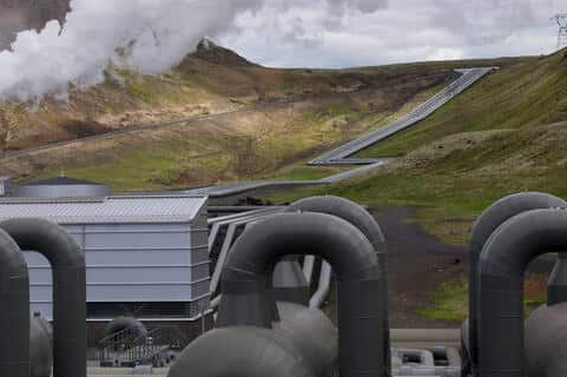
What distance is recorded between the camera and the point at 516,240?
33071 millimetres

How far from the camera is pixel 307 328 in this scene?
3760 centimetres

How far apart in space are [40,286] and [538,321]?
34831 millimetres

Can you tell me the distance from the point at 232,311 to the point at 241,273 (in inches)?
36.5

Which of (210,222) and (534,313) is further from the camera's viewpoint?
(210,222)

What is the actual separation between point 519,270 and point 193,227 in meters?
36.8

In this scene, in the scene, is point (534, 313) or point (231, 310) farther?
point (534, 313)

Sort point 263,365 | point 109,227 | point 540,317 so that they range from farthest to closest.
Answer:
point 109,227 > point 540,317 > point 263,365

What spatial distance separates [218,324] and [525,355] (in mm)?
7927

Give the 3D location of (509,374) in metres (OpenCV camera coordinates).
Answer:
(5.16, 4.28, 32.94)

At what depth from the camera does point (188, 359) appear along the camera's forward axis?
31734 millimetres

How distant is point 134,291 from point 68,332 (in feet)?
97.9

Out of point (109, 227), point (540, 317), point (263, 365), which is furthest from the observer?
point (109, 227)

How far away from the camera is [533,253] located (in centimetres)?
3341

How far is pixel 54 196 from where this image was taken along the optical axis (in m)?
77.5

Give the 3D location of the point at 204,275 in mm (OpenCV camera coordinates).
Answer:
(-4051, 4453, 71359)

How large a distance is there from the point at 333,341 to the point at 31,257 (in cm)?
3097

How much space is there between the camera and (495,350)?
32840mm

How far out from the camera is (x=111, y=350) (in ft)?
193

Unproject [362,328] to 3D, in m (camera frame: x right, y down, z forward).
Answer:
(1.84, 3.29, 33.27)

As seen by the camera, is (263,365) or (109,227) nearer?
(263,365)

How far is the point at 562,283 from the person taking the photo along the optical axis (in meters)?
38.8

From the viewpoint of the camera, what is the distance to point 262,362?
31.5 m
